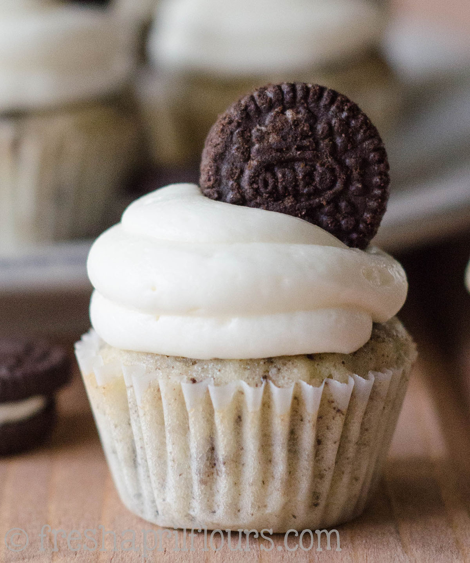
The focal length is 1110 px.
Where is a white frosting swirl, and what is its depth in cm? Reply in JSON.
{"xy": [234, 281], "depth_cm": 14.7}
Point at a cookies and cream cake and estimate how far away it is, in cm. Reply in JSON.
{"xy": [255, 323], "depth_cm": 14.9}
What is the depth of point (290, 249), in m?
0.15
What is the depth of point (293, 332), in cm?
14.9
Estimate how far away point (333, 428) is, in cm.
15.4
